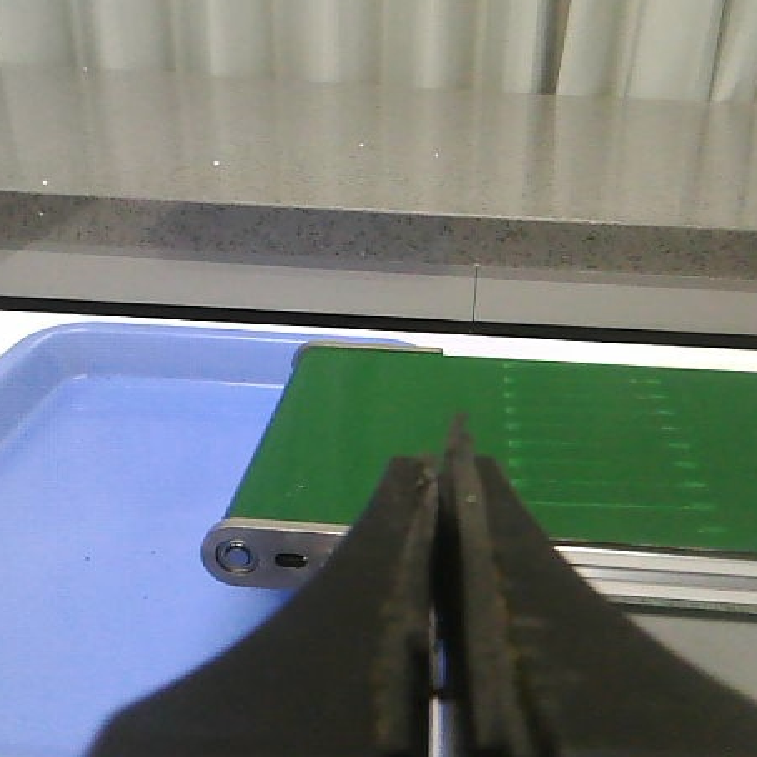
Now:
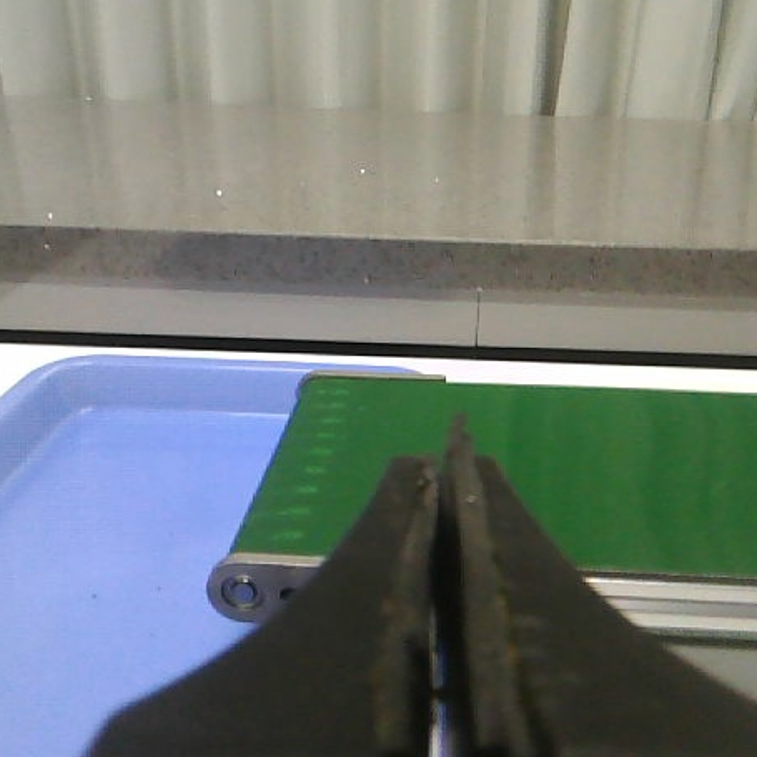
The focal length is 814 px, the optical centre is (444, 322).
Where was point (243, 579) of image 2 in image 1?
[238, 544]
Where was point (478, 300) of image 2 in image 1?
[476, 275]
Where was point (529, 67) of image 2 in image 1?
[531, 45]
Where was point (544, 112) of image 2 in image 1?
[545, 91]
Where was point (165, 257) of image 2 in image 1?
[161, 226]
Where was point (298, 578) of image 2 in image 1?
[293, 543]
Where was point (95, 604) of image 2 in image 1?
[88, 568]
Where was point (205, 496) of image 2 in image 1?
[199, 464]
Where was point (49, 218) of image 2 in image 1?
[44, 185]
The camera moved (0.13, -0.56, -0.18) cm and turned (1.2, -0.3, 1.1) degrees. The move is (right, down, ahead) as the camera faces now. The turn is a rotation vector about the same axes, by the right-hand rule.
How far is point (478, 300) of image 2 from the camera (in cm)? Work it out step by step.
Match in image 1: (476, 275)
Lens distortion: small
With the camera's turn undone = (476, 275) rotated by (-1.2, 0.3, -1.1) degrees = (479, 291)
Shift in y = 291 − 300 = -9 px, too small to triangulate
Depth ≈ 62.5 cm
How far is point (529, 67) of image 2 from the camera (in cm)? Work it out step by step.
Match in image 1: (531, 45)
Lens distortion: small
With the camera's turn undone = (531, 45) rotated by (-1.2, 0.3, -1.1) degrees = (530, 62)
Shift in y = 62 − 67 = -5 px, too small to triangulate
Depth ≈ 114.6 cm
